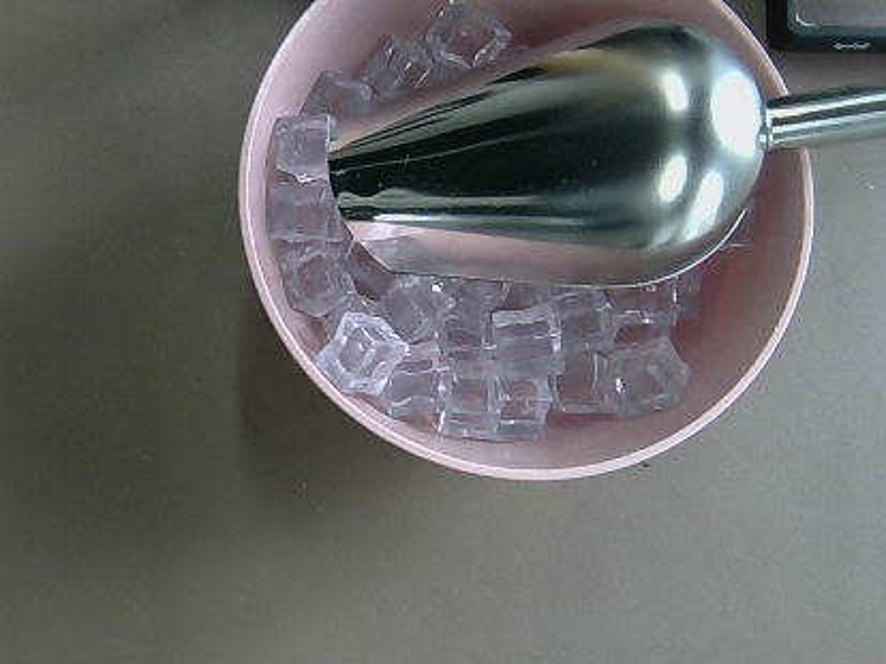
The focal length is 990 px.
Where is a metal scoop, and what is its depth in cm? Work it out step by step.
Pixel: (600, 161)
Opposite edges: (629, 26), (704, 256)
Apparent size = √((704 - 629)² + (256 - 26)²) = 242 px
Actual size ≈ 8.2 cm
Depth = focal length · actual size / apparent size = 990 · 8.2 / 242 = 33.5 cm
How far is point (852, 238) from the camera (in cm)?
44.1
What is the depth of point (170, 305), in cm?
42.7
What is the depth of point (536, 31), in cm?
39.2
